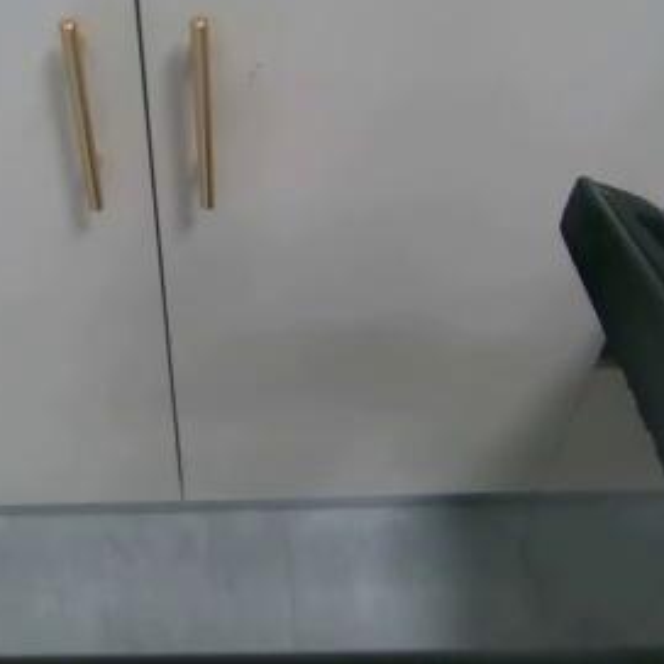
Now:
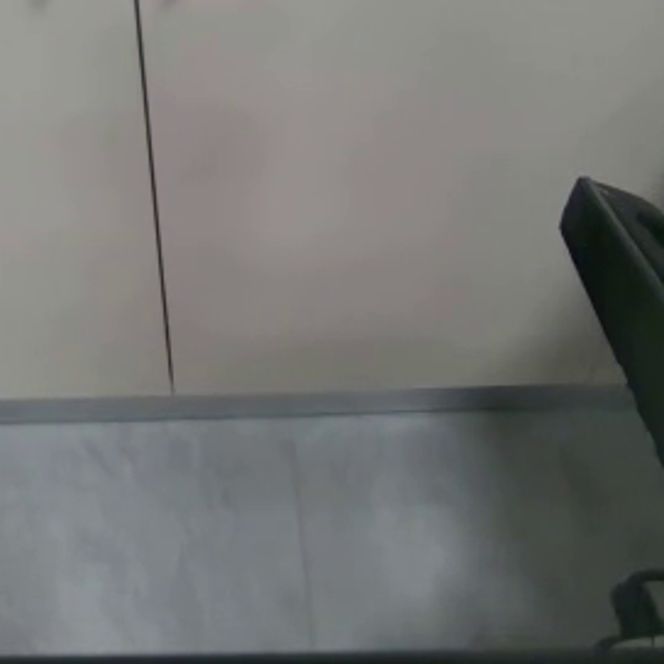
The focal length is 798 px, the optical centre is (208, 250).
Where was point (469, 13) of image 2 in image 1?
[427, 236]
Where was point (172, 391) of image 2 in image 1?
[181, 497]
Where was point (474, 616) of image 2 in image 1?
out of view
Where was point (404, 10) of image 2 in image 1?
[374, 234]
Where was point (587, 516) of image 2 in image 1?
[539, 603]
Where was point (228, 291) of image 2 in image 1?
[230, 424]
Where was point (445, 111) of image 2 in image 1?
[410, 300]
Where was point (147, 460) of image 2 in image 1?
[159, 547]
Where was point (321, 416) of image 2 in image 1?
[311, 507]
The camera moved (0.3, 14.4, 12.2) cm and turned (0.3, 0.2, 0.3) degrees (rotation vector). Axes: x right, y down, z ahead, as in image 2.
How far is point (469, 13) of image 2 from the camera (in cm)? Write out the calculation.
Same point in image 1: (427, 236)
Lens distortion: small
With the camera's turn undone = (427, 236) rotated by (-0.3, -0.2, -0.3) degrees = (424, 239)
Parallax in y = 239 − 13 = 226 px
Pixels from centre = 239 − 250 = -11 px
Depth = (focal length × move down − pixels from centre × move ahead) / parallax = (798 × 14.4 − (-11) × 12.2) / 226 = (11491.2 − (-134.2)) / 226 = 11625.4 / 226 = 51.4 cm
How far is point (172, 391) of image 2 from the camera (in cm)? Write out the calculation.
Same point in image 1: (181, 497)
Lens distortion: small
With the camera's turn undone = (181, 497) rotated by (-0.3, -0.2, -0.3) degrees = (179, 502)
Parallax in y = 502 − 391 = 111 px
Pixels from centre = 502 − 250 = 252 px
Depth = (focal length × move down − pixels from centre × move ahead) / parallax = (798 × 14.4 − 252 × 12.2) / 111 = (11491.2 − 3074.4) / 111 = 8416.8 / 111 = 75.8 cm
